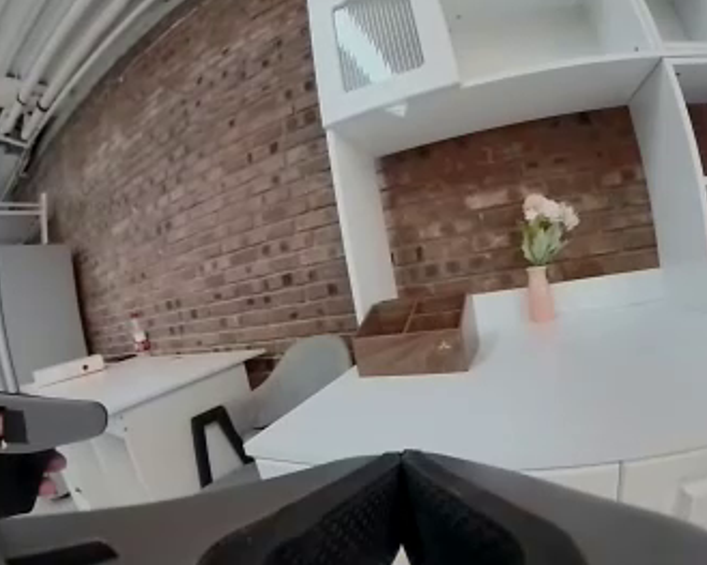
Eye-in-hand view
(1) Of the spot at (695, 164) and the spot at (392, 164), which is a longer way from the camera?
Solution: the spot at (392, 164)
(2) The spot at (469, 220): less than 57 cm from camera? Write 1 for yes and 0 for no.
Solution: 0
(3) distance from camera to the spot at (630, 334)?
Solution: 43.7 cm
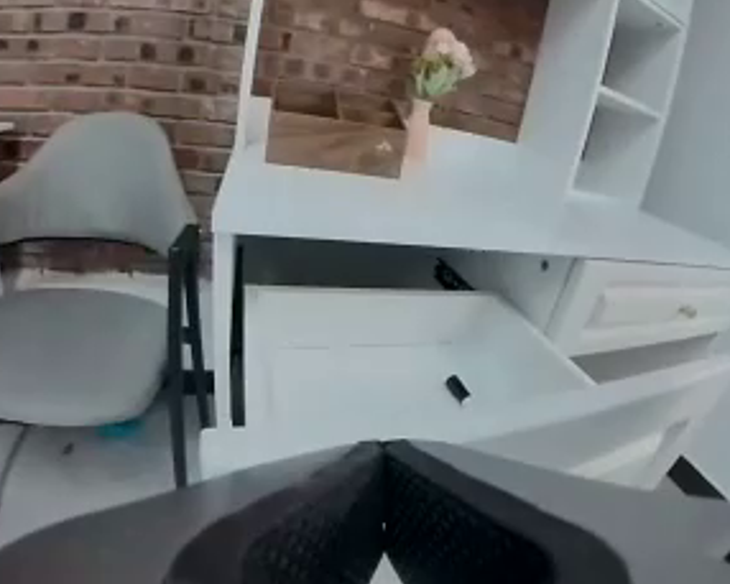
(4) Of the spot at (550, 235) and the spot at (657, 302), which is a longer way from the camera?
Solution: the spot at (657, 302)
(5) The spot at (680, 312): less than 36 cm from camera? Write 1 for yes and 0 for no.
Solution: 0
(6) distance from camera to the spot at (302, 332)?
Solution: 46.5 cm
